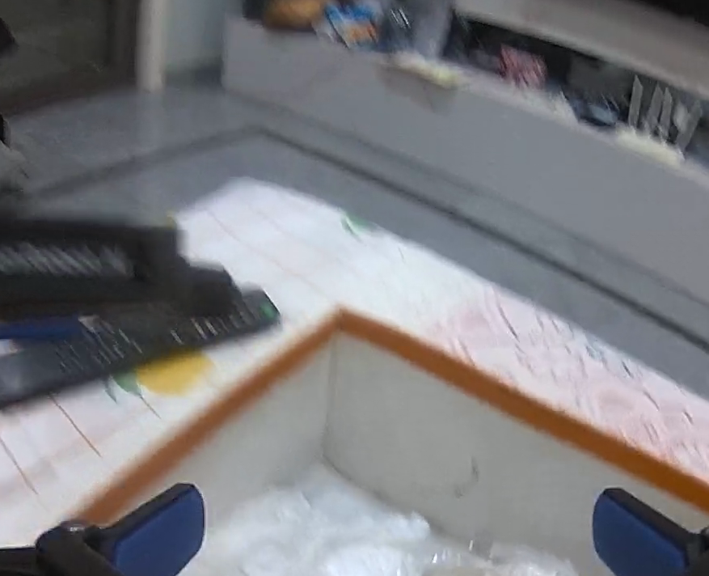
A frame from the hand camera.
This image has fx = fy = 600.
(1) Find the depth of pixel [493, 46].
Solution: 1.86 m, roughly.
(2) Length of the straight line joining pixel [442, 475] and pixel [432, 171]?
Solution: Roughly 1.65 m in a straight line.
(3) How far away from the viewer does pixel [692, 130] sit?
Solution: 1.46 m.
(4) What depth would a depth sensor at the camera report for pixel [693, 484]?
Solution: Somewhere near 0.21 m.
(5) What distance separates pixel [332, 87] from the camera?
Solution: I'd say 2.01 m.
